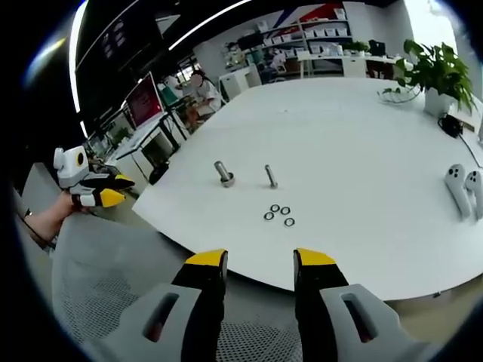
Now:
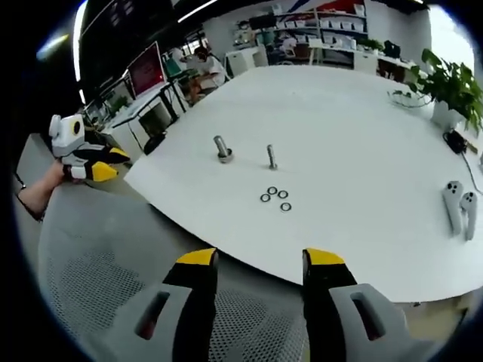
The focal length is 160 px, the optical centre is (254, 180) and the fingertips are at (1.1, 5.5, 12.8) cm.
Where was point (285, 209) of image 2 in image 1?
[289, 224]
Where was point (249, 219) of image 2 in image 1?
[254, 237]
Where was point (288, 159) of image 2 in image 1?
[286, 176]
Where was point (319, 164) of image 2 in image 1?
[317, 177]
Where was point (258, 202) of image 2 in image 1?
[262, 221]
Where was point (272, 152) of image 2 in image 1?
[271, 172]
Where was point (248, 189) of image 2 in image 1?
[251, 210]
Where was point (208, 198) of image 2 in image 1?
[214, 222]
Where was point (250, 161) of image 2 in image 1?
[251, 182]
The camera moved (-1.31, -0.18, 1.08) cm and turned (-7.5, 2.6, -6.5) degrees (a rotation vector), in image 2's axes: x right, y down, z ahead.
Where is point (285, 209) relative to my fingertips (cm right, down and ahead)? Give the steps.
Same point in image 1: (289, 224)
Lens distortion: small
Corrected for the turn = (289, 224) rotated by (7.5, -2.6, 6.5) degrees = (277, 205)
Parallax in x = 277 − 285 = -8 px, too small to triangulate
Estimated depth ≈ 27.2 cm
Right of the camera ≈ 5.5 cm
Down from the camera ≈ 4.9 cm
From the fingertips = (right, down, depth) − fingertips = (5.5, 4.9, 27.2) − (1.1, 5.5, 12.8) = (4.4, -0.6, 14.4) cm
Between the fingers? no
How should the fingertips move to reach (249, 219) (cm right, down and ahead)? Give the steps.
Same point in image 1: (254, 237)
Lens distortion: small
Corrected for the turn = (254, 237) rotated by (7.5, -2.6, 6.5) degrees = (242, 214)
Parallax in x = 242 − 249 = -7 px, too small to triangulate
Estimated depth ≈ 27.6 cm
Right of the camera = (x − centre x) × depth / focal length = (249 − 254) × 27.6 / 160 = -0.9 cm
Down from the camera = (y − centre y) × depth / focal length = (219 − 180) × 27.6 / 160 = 6.7 cm
From the fingertips = (right, down, depth) − fingertips = (-0.9, 6.7, 27.6) − (1.1, 5.5, 12.8) = (-2.0, 1.2, 14.8) cm
Between the fingers? no
